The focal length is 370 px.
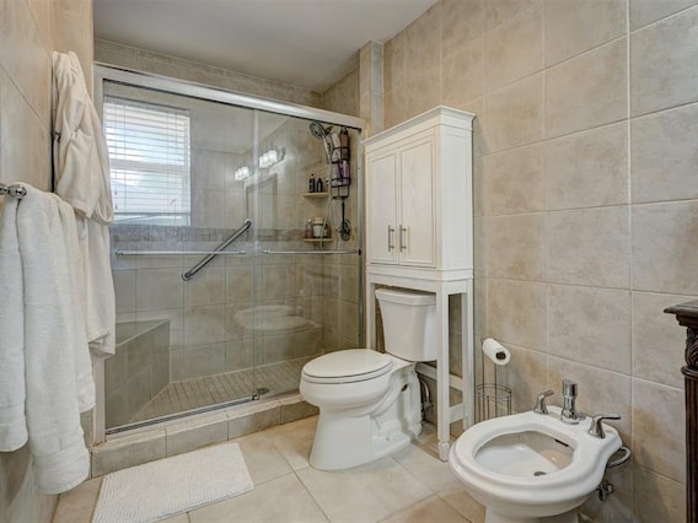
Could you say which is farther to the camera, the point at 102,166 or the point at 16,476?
the point at 102,166

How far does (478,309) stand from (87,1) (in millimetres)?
2362

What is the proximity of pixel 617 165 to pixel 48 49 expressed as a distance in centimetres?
217

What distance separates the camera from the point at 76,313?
1.08m

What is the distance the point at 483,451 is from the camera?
135cm

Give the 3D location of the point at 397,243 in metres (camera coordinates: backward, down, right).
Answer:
(-2.01, -0.10, 0.26)

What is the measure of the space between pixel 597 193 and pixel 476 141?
65cm

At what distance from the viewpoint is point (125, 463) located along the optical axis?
1816mm

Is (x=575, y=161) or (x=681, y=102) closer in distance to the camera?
(x=681, y=102)

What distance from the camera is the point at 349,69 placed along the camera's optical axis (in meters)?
2.84

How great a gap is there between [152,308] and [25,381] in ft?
5.25

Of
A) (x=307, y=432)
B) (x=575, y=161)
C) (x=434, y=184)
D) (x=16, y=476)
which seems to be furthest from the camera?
(x=307, y=432)

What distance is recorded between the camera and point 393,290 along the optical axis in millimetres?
2153

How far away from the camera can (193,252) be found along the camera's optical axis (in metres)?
2.54

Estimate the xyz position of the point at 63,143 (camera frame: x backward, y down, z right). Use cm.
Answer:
(-141, -44, -106)

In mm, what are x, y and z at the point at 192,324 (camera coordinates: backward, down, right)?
(-2611, 440, -1088)

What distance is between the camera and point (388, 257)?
6.83 ft

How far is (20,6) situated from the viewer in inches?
43.8

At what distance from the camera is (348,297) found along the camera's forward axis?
9.02 feet

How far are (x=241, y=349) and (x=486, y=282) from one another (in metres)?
1.69

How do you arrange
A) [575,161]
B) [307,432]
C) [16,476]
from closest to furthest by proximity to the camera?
[16,476] < [575,161] < [307,432]

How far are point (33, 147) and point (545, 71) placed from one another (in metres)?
1.92

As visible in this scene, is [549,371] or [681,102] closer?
[681,102]
